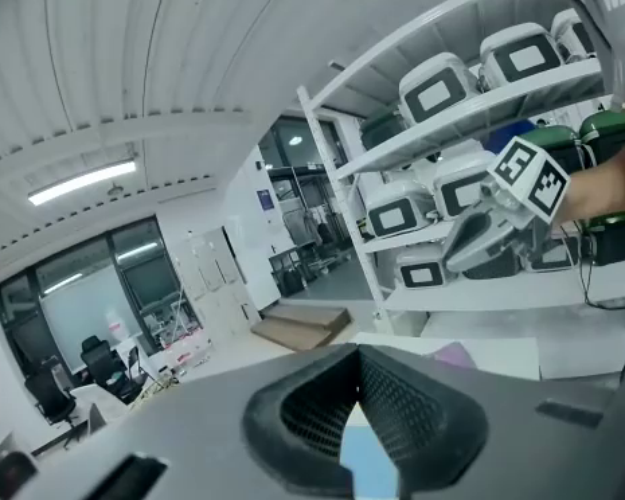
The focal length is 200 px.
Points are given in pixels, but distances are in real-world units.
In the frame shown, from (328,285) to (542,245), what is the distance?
10.268ft

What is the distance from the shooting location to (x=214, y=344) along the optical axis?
3.03 m

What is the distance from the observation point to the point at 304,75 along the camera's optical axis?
1.64m

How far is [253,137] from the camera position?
2594 millimetres

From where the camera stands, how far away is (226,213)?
378.5 centimetres

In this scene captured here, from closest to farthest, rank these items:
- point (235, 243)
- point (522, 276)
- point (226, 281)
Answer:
1. point (522, 276)
2. point (226, 281)
3. point (235, 243)

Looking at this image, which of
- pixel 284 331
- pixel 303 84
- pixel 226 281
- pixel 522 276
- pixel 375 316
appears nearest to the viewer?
pixel 522 276

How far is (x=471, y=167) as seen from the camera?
1.953 ft

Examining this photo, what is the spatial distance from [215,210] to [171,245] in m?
1.07

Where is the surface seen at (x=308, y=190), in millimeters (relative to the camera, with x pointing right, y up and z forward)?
(-140, 1651, 5536)

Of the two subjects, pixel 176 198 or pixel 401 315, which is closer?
pixel 401 315

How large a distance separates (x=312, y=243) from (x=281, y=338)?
287.9 centimetres

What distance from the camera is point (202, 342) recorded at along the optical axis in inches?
120.22

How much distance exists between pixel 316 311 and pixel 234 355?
135.8 centimetres

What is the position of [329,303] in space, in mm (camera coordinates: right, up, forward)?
(214, -692, 2589)

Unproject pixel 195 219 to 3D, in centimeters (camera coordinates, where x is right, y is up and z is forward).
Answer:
(-206.0, 51.9, 344.2)

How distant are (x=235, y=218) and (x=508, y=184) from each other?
4.09 meters

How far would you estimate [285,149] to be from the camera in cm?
536.7

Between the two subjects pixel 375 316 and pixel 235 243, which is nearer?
pixel 375 316

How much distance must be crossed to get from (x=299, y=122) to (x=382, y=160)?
596.2 centimetres

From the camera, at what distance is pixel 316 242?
203.04 inches

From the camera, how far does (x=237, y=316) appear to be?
3.26m

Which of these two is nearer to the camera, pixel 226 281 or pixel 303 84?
pixel 303 84
